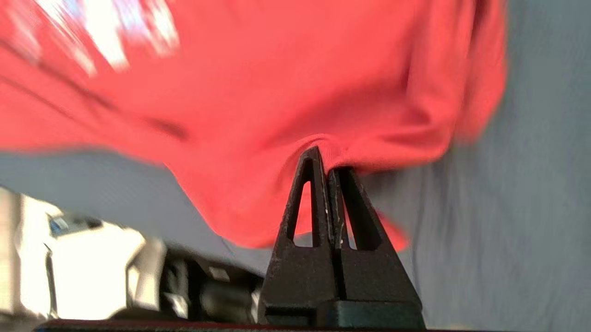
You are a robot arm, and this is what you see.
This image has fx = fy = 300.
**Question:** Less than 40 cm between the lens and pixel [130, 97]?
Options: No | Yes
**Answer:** Yes

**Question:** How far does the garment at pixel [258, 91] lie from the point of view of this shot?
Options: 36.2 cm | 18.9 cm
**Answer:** 18.9 cm

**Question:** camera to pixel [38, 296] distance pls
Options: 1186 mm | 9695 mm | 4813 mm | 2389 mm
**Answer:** 1186 mm

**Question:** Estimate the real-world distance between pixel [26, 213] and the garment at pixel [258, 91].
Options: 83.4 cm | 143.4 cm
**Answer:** 143.4 cm

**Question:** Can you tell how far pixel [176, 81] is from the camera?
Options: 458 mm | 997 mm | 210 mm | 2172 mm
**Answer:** 210 mm

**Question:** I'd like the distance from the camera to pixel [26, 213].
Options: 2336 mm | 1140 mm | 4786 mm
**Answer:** 1140 mm

